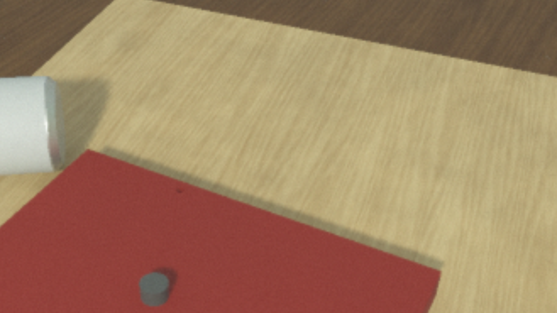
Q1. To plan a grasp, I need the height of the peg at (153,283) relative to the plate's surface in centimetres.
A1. 0.8

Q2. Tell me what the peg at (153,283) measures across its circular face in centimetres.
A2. 1.3

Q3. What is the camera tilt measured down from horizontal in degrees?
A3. 37

